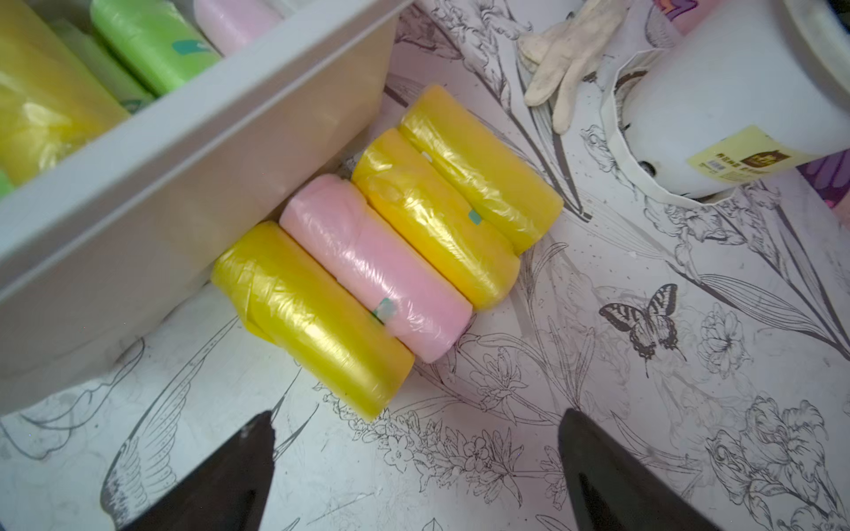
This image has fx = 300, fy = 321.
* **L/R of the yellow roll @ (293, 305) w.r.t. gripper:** Left
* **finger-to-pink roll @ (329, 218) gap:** 0.130 m
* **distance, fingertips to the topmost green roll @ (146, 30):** 0.266 m
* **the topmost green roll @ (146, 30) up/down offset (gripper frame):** 0.125 m up
